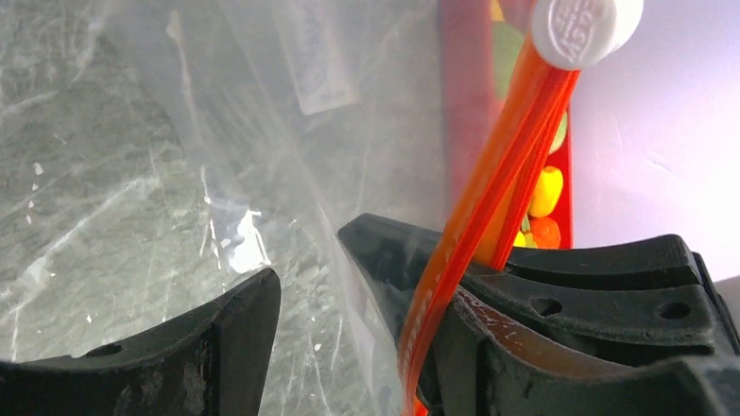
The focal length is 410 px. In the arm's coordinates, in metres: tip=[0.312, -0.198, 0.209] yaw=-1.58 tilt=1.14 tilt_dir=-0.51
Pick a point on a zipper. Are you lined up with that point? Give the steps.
Zipper: pixel (479, 208)
Where the gripper would land if lowered vertically: (153, 259)
Error right in the picture ≈ -0.007 m, after correcting for the viewing angle (in raw pixels, the point is right of the landing spot)
Error up in the picture ≈ 0.021 m
Picture right, in the arm's axes = (cos(yaw), sin(yaw)) = (cos(-1.58), sin(-1.58)) = (-0.009, -1.000)
Picture up, in the arm's axes = (-sin(yaw), cos(yaw)) = (1.000, -0.009)
Move = error right · picture right + error up · picture up = -0.007 · (-0.009, -1.000) + 0.021 · (1.000, -0.009) = (0.021, 0.007) m
Target = tip + move = (0.312, -0.198) + (0.021, 0.007) = (0.333, -0.191) m
Length of the move = √(0.021² + 0.007²) = 0.022 m
Lined up (within 0.02 m)? 0.022 ≥ 0.02, so no
